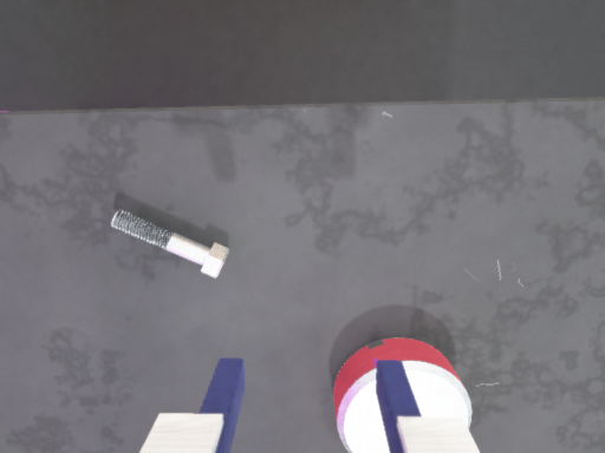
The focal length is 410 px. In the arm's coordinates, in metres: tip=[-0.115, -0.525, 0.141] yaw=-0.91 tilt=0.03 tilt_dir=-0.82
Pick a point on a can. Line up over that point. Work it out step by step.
Can: pixel (424, 379)
Where the gripper would land: (305, 283)
Gap right in the image ~ 0.071 m
Gap up in the image ~ -0.047 m
Image right, in the arm's axes = (cos(yaw), sin(yaw)) = (cos(-0.91), sin(-0.91)) = (0.614, -0.790)
Image up, in the arm's axes = (-sin(yaw), cos(yaw)) = (0.790, 0.614)
Move = gap right * image right + gap up * image up = 0.071 * (0.614, -0.790) + (-0.047) * (0.790, 0.614) = (0.006, -0.085) m
New position = tip + move = (-0.115, -0.525) + (0.006, -0.085) = (-0.109, -0.610) m
Distance to move = sqrt(0.006**2 + (-0.085)**2) = 0.085 m
Lined up before the move (within 0.02 m)? 0.085 >= 0.02, so no
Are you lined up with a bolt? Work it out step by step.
Bolt: pixel (173, 242)
Where the gripper would land: (305, 283)
Gap right in the image ~ -0.078 m
Gap up in the image ~ 0.033 m
Image right, in the arm's axes = (cos(yaw), sin(yaw)) = (cos(-0.91), sin(-0.91)) = (0.614, -0.790)
Image up, in the arm's axes = (-sin(yaw), cos(yaw)) = (0.790, 0.614)
Move = gap right * image right + gap up * image up = -0.078 * (0.614, -0.790) + 0.033 * (0.790, 0.614) = (-0.022, 0.082) m
New position = tip + move = (-0.115, -0.525) + (-0.022, 0.082) = (-0.137, -0.443) m
Distance to move = sqrt((-0.022)**2 + 0.082**2) = 0.085 m
Lined up (within 0.02 m)? 0.085 >= 0.02, so no
